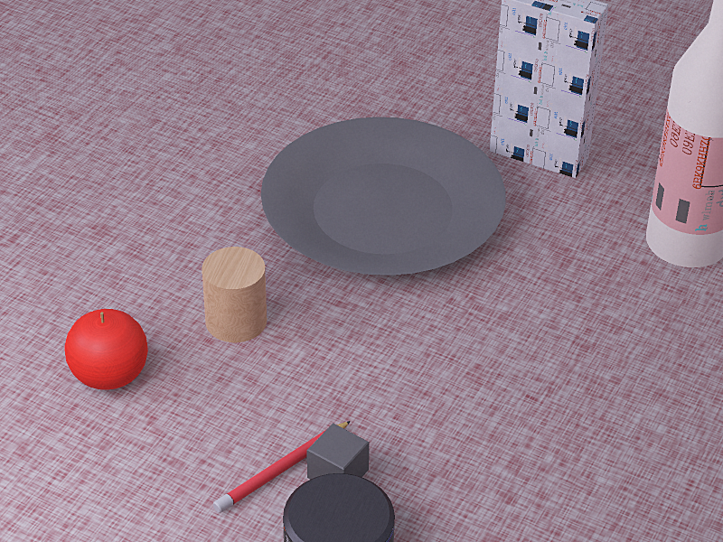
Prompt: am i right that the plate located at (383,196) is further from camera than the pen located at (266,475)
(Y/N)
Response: Y.

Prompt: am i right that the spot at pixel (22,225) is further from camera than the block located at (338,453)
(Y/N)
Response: Y.

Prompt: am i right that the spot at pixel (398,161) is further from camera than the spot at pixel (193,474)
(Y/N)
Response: Y.

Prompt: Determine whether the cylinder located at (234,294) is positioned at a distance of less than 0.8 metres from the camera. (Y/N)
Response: N.

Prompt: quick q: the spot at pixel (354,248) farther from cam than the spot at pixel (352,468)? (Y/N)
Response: Y.

